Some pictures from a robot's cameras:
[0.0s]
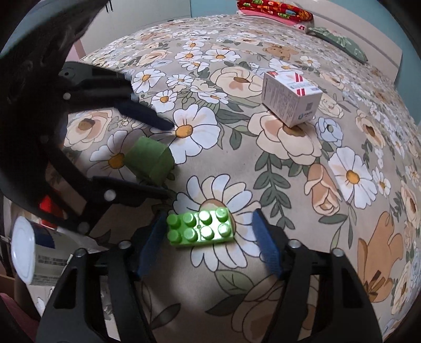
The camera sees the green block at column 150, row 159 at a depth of 11.8 centimetres.
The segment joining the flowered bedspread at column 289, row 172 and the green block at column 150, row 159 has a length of 11.9 centimetres.
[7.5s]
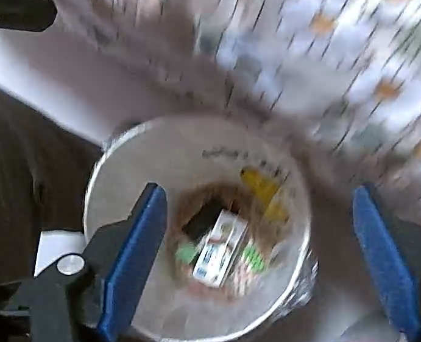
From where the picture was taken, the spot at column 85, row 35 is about 43.4 centimetres away.
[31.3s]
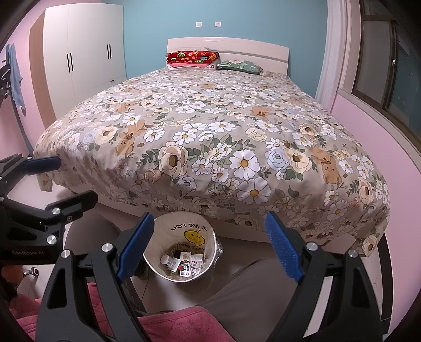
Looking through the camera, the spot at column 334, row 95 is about 140.0 centimetres away.
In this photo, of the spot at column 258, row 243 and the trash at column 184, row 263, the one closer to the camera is the trash at column 184, row 263.
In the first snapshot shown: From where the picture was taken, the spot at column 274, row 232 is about 8.7 centimetres away.
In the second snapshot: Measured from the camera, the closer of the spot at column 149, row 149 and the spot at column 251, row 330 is the spot at column 251, row 330.
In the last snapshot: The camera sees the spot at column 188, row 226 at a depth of 60.3 centimetres.
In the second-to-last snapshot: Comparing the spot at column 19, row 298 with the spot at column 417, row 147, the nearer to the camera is the spot at column 19, row 298.
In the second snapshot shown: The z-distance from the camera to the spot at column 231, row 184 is 61.2 centimetres.
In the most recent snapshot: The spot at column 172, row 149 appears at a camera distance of 40.9 centimetres.
